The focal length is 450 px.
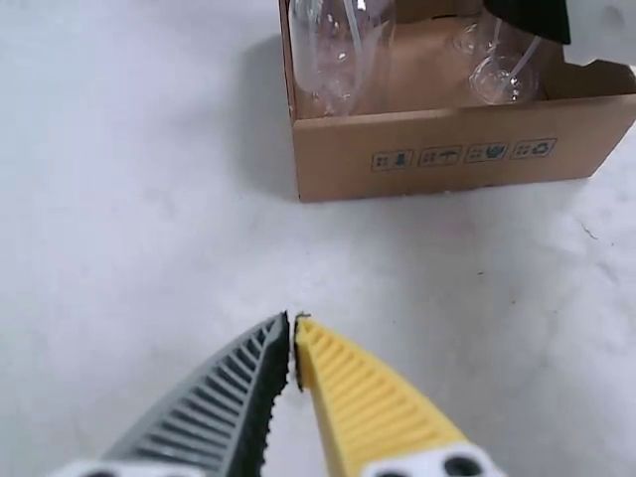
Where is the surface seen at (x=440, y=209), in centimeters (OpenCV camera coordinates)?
(6.2, -1.6, 22.8)

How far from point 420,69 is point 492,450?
0.715 feet

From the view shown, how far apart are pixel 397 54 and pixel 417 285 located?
0.539ft

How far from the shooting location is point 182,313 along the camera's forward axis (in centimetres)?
20.2

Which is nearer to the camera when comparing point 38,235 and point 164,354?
point 164,354

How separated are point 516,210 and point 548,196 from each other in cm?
2.0

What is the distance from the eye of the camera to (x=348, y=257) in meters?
0.21

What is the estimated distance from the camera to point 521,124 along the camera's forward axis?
19.8 cm

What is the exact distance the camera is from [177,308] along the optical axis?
204 millimetres

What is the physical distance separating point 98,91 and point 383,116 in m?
0.20

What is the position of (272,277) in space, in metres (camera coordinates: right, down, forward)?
(-0.022, 0.018, 0.210)

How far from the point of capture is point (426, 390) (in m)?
0.18

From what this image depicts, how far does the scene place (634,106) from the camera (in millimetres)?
186

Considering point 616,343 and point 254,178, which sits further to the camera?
point 254,178

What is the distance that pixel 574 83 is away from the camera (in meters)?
0.23

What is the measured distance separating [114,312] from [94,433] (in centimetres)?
5.1

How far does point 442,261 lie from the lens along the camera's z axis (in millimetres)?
212

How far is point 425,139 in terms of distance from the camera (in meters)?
0.20

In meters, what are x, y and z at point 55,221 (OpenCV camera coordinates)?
(-0.136, -0.010, 0.233)

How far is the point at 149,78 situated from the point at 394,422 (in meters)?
0.28

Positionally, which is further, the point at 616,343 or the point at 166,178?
the point at 166,178

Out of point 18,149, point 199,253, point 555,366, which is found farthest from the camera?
point 18,149

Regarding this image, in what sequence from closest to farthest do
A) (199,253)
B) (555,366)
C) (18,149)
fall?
(555,366) → (199,253) → (18,149)
